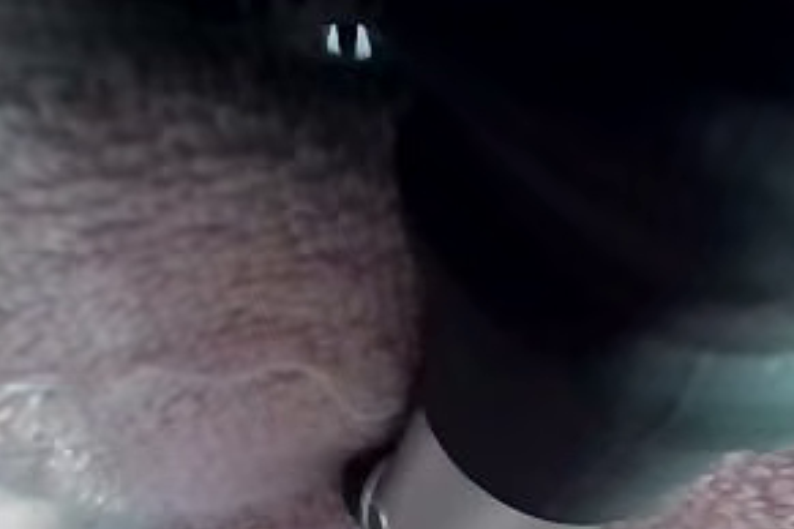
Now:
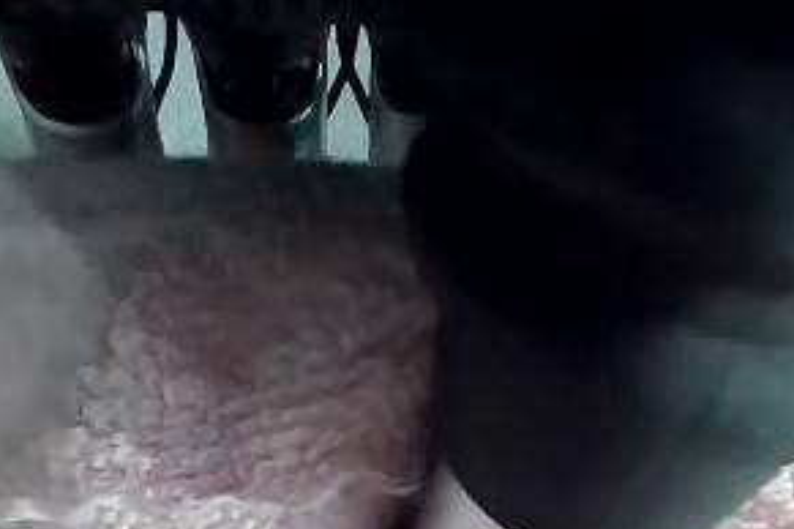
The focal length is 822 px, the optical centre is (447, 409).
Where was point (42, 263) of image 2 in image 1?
moved
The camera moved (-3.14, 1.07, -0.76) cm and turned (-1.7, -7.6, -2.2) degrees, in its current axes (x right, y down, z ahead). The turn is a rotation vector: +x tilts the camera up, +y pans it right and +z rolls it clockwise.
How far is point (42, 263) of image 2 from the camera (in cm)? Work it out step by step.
In image 1: it moved, so can't triangulate
Depth ≈ 9.1 cm
